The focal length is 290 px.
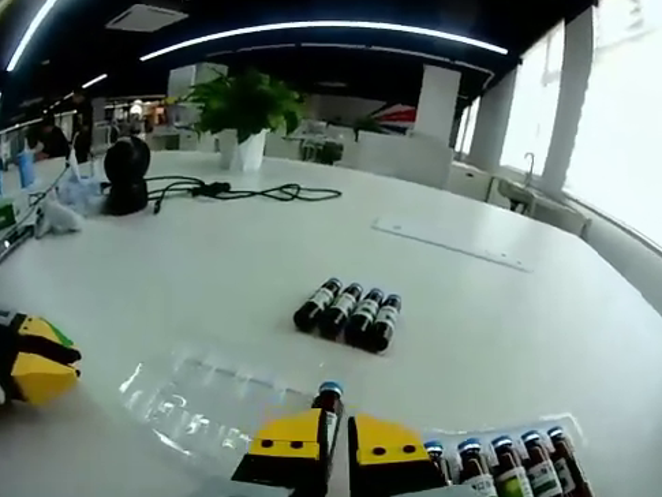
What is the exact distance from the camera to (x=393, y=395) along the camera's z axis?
0.177 m

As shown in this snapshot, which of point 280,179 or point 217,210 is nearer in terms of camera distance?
point 217,210

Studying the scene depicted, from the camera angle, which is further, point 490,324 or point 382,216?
point 382,216

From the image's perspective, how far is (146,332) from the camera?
0.196 meters

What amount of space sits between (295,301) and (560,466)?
0.259m

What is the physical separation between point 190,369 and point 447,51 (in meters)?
5.636

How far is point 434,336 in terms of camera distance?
0.240 m

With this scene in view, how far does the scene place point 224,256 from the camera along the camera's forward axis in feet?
1.087

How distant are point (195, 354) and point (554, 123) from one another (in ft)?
10.064

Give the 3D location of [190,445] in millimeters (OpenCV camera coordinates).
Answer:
(-82, 108, 121)

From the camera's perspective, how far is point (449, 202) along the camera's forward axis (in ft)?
2.656

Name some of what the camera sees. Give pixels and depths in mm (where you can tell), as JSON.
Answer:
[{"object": "box", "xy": [516, 469], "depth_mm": 100}, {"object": "white worktop", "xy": [472, 307], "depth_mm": 291}, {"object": "clear plastic tray", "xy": [193, 400]}, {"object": "flat clear strip", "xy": [452, 242]}, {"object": "potted plant", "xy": [240, 109], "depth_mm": 704}, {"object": "black cable", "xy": [228, 194]}]

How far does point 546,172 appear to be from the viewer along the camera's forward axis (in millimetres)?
2051

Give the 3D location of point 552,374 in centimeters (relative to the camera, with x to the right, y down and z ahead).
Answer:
(20.9, 11.5, 19.4)

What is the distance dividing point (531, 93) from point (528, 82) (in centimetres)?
26.0

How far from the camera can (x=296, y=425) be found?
8.5 centimetres

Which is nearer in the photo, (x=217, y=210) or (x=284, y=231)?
(x=284, y=231)

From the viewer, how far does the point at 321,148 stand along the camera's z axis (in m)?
4.144
